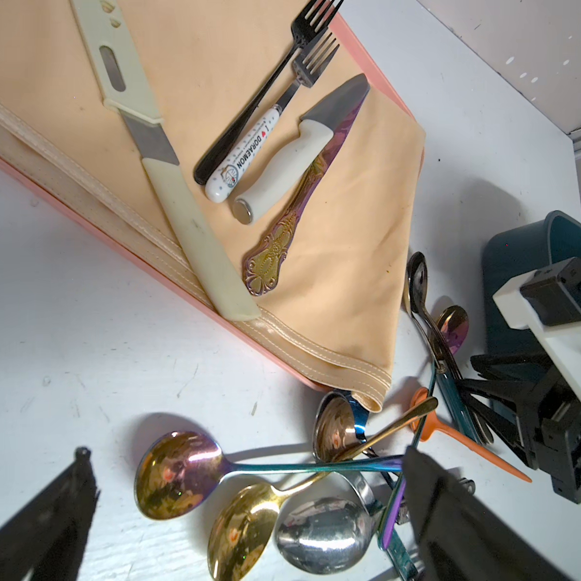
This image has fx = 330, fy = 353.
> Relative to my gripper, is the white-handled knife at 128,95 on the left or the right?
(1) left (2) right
1
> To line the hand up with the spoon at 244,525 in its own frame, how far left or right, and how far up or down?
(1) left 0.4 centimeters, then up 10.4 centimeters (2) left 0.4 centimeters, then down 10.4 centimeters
2
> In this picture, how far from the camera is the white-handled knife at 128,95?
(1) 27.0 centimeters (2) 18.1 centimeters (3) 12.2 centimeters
2
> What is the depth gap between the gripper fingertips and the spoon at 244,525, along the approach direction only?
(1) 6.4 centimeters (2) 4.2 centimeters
2
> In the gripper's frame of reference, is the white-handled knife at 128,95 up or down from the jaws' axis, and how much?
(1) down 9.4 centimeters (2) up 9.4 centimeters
2
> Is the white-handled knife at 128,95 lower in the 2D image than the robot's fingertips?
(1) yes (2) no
2
